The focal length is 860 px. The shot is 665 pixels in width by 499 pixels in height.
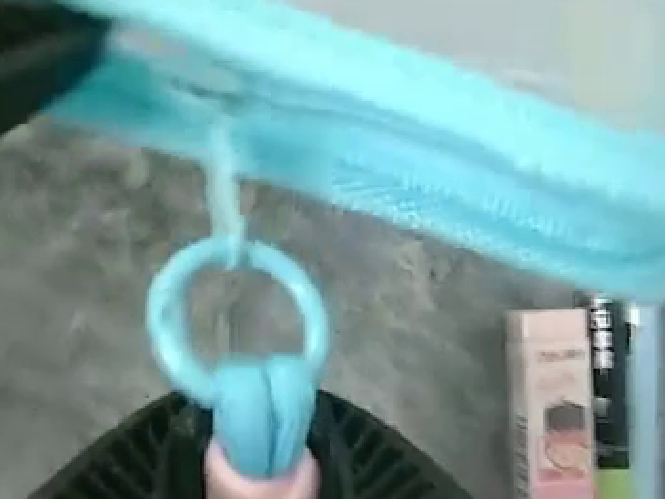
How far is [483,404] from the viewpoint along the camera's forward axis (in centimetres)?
21.5

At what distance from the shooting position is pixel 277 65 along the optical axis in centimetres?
11.7

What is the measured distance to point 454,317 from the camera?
21.5cm

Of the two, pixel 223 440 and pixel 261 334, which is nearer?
pixel 223 440

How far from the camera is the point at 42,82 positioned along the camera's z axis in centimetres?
10.5

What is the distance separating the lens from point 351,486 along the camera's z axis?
0.110m

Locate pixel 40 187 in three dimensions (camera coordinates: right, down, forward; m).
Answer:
(-0.071, -0.015, 0.209)

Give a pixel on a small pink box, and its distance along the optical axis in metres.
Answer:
[553, 431], 0.201 metres

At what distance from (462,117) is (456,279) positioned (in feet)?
0.326

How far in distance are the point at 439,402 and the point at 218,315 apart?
59 millimetres

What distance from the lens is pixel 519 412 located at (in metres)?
0.207

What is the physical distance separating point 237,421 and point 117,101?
2.05 inches

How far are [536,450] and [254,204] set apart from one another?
9.0cm

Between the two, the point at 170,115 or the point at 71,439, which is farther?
the point at 71,439

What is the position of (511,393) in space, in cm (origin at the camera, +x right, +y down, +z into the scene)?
(4.4, 3.5, 21.1)

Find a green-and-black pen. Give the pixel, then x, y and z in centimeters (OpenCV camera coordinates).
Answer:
(614, 439), at (6.7, 4.5, 20.3)

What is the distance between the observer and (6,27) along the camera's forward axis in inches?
3.89

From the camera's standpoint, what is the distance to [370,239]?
214mm
